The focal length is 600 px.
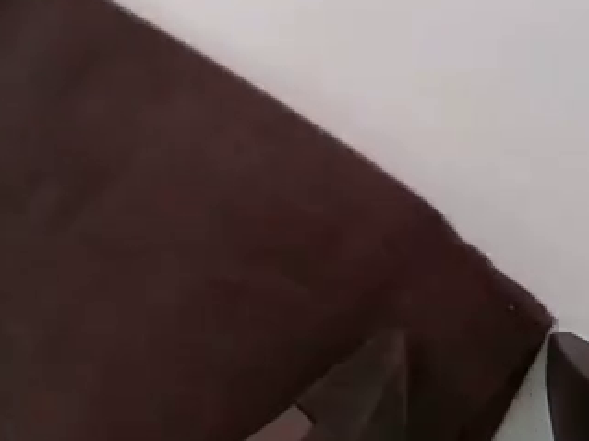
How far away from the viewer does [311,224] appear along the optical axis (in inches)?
4.52

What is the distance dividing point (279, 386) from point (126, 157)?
52 mm

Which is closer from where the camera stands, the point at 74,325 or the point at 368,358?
the point at 368,358

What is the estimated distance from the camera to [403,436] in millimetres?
93

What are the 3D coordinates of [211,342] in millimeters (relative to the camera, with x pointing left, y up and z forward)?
(15, -23, 116)

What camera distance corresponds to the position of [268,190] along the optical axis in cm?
11.7

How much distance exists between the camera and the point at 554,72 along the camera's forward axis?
109 mm

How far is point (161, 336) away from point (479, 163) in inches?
2.67

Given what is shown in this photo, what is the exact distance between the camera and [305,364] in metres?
0.113

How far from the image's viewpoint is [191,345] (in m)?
0.117

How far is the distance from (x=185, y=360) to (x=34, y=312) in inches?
1.16

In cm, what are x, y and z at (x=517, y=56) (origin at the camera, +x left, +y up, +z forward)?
(-4.3, 3.2, 11.1)

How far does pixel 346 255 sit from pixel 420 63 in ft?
0.130

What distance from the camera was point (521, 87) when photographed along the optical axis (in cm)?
11.0

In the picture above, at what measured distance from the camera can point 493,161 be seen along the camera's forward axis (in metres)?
0.108

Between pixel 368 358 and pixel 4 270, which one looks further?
pixel 4 270

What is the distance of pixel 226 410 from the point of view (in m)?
0.114

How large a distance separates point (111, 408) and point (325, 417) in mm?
62

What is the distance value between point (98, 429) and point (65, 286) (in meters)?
0.027

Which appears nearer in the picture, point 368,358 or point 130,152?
point 368,358

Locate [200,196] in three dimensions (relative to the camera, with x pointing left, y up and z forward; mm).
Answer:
(17, 4, 119)
